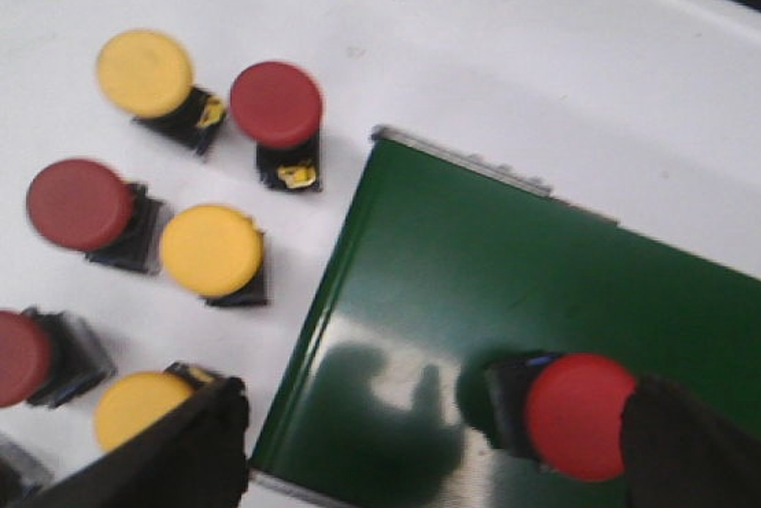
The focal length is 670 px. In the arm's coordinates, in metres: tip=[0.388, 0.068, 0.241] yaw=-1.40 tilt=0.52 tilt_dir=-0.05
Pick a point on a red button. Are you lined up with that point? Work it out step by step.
Red button: at (80, 205)
Where the gripper would land: (376, 410)
Error right in the image ≈ -0.118 m
Error up in the image ≈ 0.076 m
Image right, in the arm's axes = (cos(yaw), sin(yaw)) = (cos(-1.40), sin(-1.40)) = (0.170, -0.985)
Image up, in the arm's axes = (-sin(yaw), cos(yaw)) = (0.985, 0.170)
Move = error right × image right + error up × image up = -0.118 × (0.170, -0.985) + 0.076 × (0.985, 0.170) = (0.055, 0.129) m
New position = tip + move = (0.388, 0.068) + (0.055, 0.129) = (0.443, 0.197) m
Length of the move = √(0.055² + 0.129²) = 0.140 m
Lined up (within 0.02 m)? 0.140 ≥ 0.02, so no
